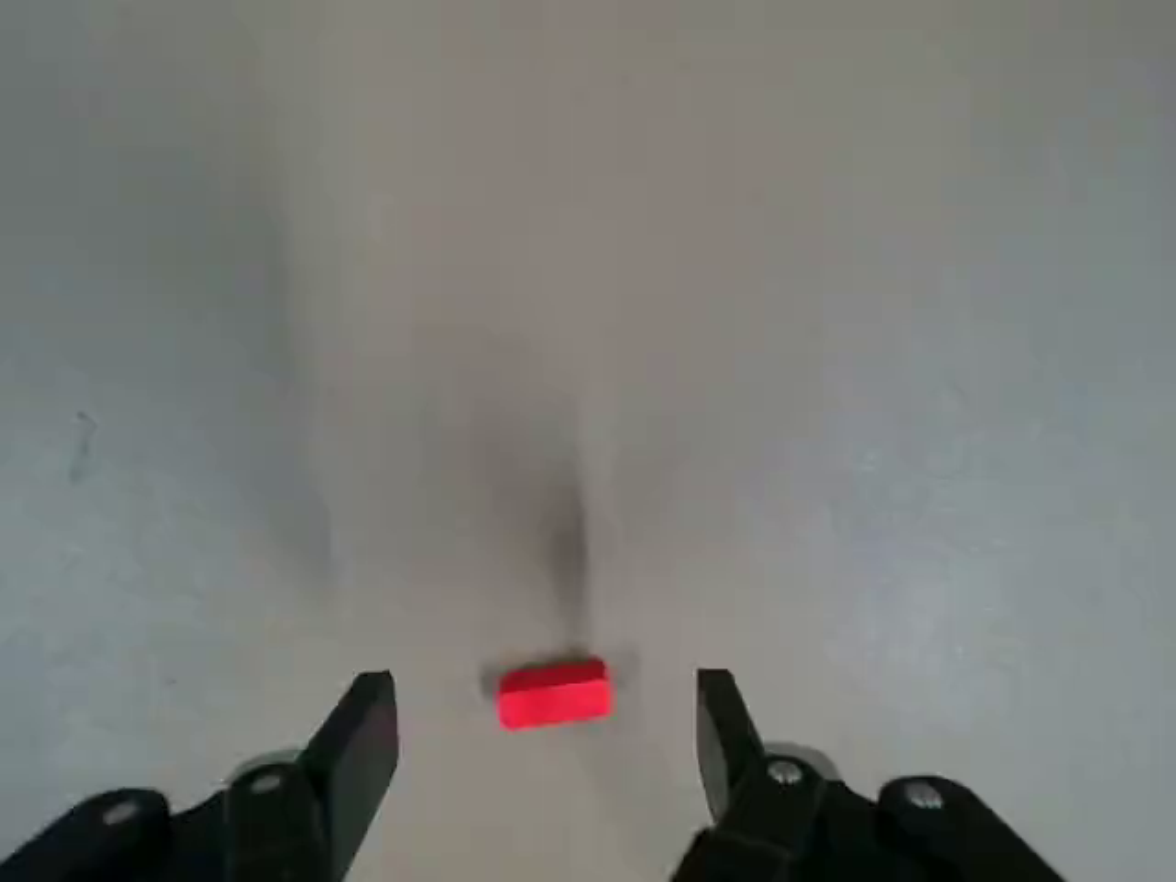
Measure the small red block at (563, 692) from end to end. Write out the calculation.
Actual span: about 3.1 cm
Edge pixels: (499, 701), (610, 687)
Span in pixels = sqrt((610 - 499)^2 + (701 - 687)^2) = 112 px
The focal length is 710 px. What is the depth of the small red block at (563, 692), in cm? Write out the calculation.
Depth = focal length * actual span / span in pixels = 710 * 3.1 / 112 = 19.7 cm
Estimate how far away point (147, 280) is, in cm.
19.0
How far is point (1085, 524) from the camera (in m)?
0.19
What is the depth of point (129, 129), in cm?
18.3
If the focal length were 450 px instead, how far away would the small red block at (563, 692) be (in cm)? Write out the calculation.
Depth = focal length * actual span / span in pixels = 450 * 3.1 / 112 = 12.5 cm
